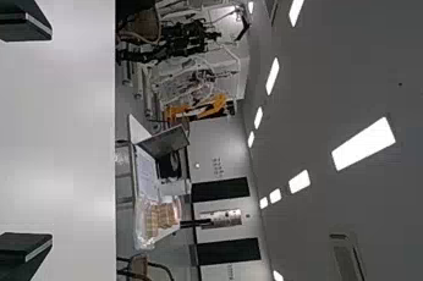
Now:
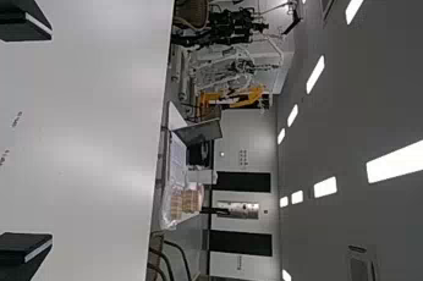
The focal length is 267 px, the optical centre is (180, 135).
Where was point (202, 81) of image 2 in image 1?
[166, 95]
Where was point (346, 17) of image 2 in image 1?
[290, 20]
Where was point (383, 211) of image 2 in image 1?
[354, 195]
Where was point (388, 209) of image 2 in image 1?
[358, 192]
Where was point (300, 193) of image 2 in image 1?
[277, 192]
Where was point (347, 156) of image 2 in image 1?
[314, 149]
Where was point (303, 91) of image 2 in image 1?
[264, 93]
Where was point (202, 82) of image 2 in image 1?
[166, 97]
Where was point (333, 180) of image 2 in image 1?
[305, 173]
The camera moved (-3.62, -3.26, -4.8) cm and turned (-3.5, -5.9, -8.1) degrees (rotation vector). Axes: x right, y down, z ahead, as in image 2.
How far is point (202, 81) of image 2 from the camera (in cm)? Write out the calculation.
In image 1: (166, 95)
Lens distortion: small
With the camera's turn undone = (166, 95) rotated by (3.5, 5.9, 8.1) degrees = (200, 78)
Disparity in y = 78 - 81 = -3 px, too small to triangulate
Depth: about 583.4 cm
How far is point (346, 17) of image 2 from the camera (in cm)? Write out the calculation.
In image 1: (290, 20)
Lens distortion: small
With the camera's turn undone = (290, 20) rotated by (3.5, 5.9, 8.1) degrees = (345, 14)
Disparity in y = 14 - 17 = -3 px, too small to triangulate
Depth: about 413.8 cm
